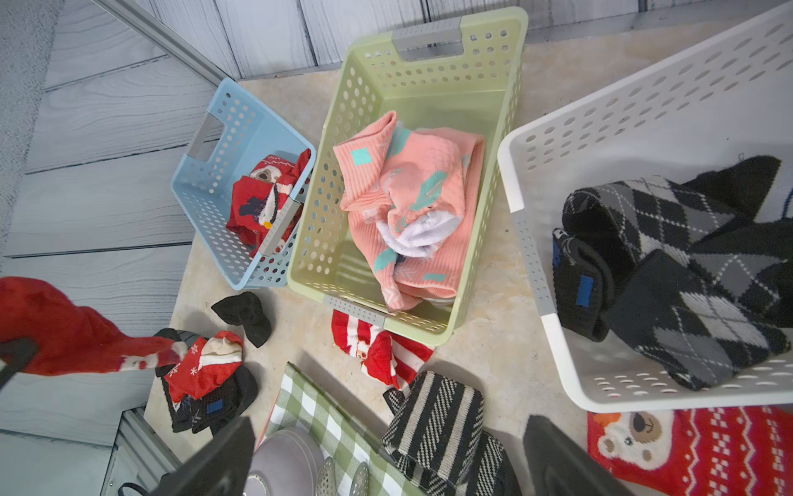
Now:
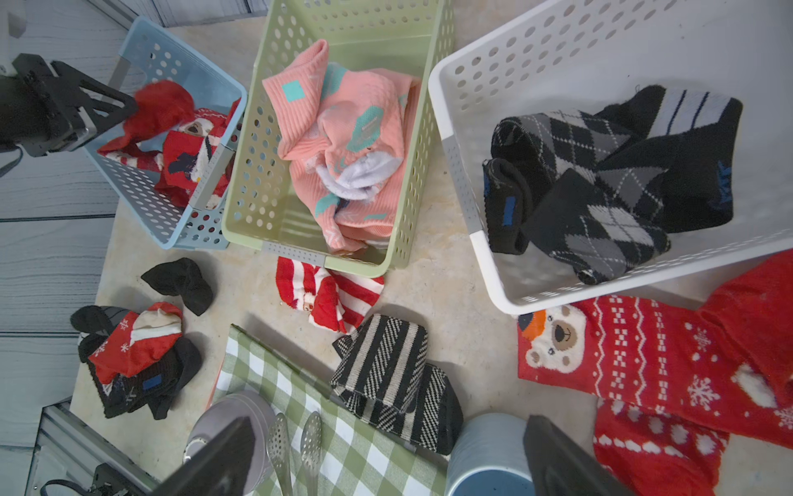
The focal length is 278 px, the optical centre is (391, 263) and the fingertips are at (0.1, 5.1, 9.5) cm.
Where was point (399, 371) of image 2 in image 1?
[455, 441]
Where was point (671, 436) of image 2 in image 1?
out of view
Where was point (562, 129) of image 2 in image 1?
[648, 203]
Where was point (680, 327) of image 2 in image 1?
out of view
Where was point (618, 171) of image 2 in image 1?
[720, 256]
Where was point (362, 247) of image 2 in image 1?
[418, 302]
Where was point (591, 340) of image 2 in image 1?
[681, 439]
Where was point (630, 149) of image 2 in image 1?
[736, 233]
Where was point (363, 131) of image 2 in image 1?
[426, 195]
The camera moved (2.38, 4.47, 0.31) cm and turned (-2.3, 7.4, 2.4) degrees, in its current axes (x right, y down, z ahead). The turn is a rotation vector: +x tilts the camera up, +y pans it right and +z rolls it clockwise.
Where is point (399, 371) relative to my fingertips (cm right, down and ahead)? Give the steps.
Match in image 1: (455, 441)
Lens distortion: small, but non-square pixels can throw off triangulation
Depth ≈ 27.0 cm
Right of the camera ≈ 0.8 cm
Down from the camera ≈ 9.8 cm
Offset = (right, down, depth) − fingertips = (0.8, 9.8, 27.0) − (0.1, 5.1, 9.5) = (0.7, 4.7, 17.5) cm
Between the fingers? no
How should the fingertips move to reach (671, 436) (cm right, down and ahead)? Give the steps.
Match in image 1: out of view, so can't triangulate
Depth ≈ 21.8 cm
Right of the camera ≈ 22.1 cm
Down from the camera ≈ 12.6 cm
Offset = (right, down, depth) − fingertips = (22.1, 12.6, 21.8) − (0.1, 5.1, 9.5) = (22.0, 7.5, 12.3) cm
Between the fingers? no
